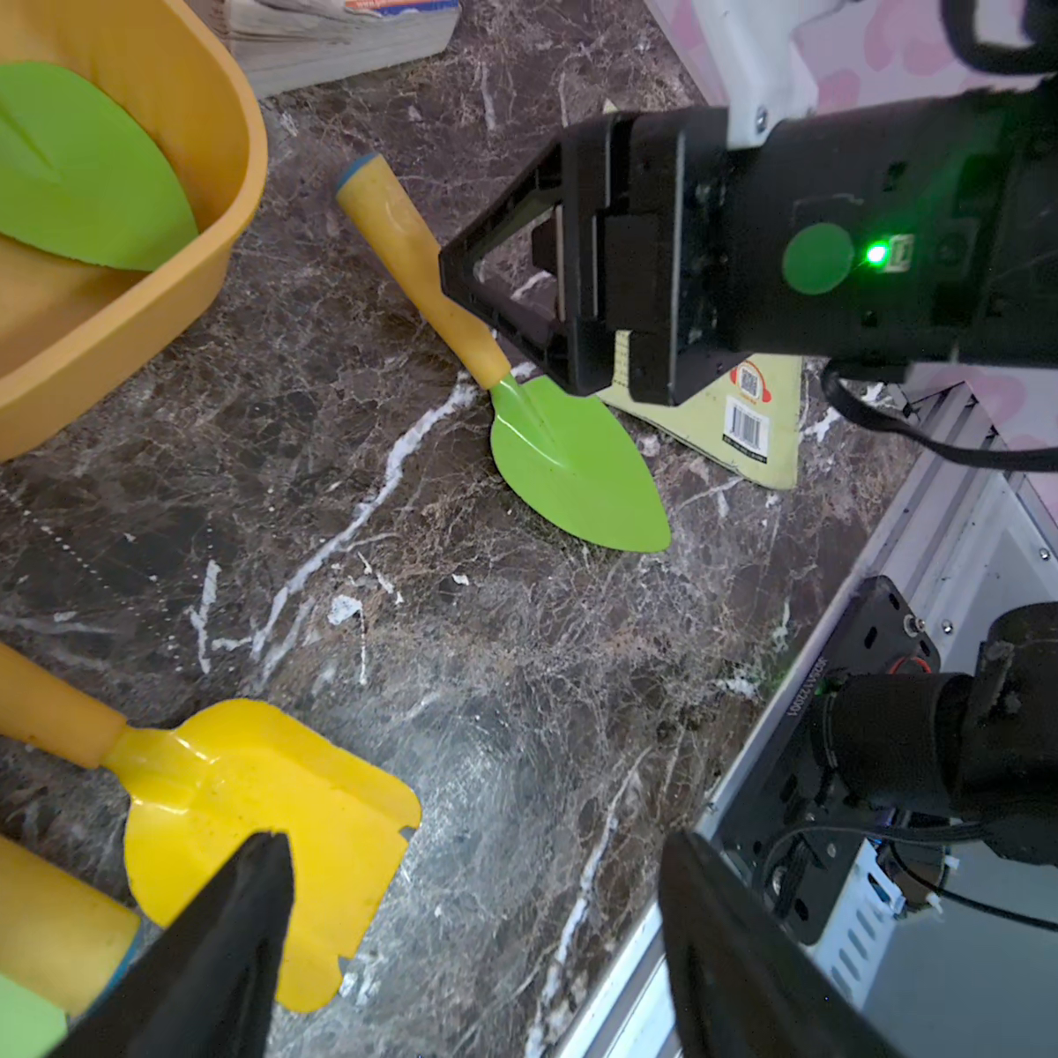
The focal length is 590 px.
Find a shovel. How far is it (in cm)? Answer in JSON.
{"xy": [567, 457], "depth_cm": 29.3}
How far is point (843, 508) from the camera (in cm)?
38.4
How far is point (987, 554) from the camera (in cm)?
43.4
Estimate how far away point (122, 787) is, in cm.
19.2
